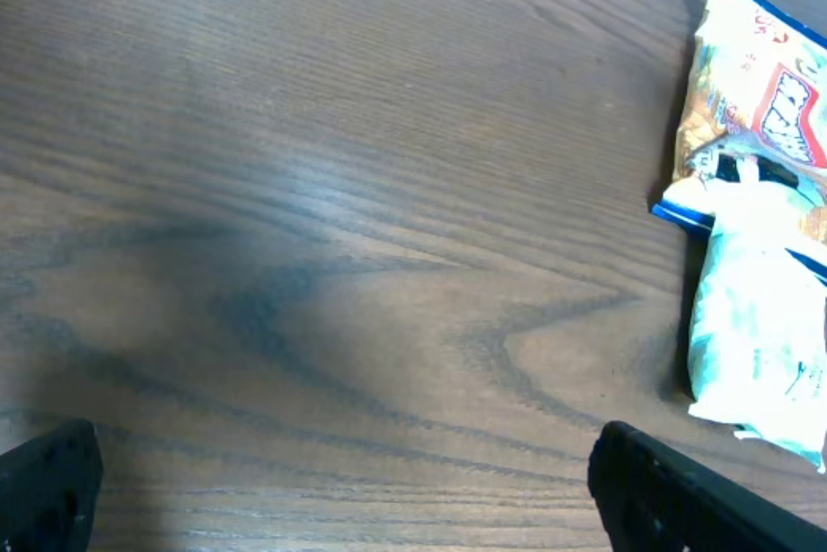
The packet seen at (757, 188) right of the gripper? Return a boolean.
Answer: True
please estimate depth for the packet seen at (757, 188)
Give it in millimetres. Tell me briefly.
Answer: Looks like 295 mm.
